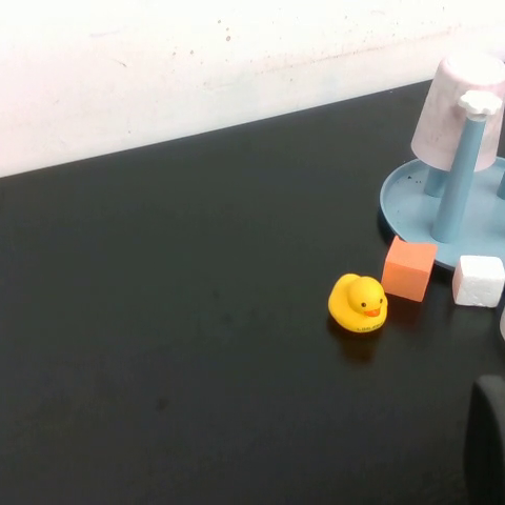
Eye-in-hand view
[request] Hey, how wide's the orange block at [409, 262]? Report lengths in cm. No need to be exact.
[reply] 4 centimeters.
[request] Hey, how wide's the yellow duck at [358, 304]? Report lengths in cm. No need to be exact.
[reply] 4 centimeters.
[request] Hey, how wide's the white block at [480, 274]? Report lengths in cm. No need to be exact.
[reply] 4 centimeters.
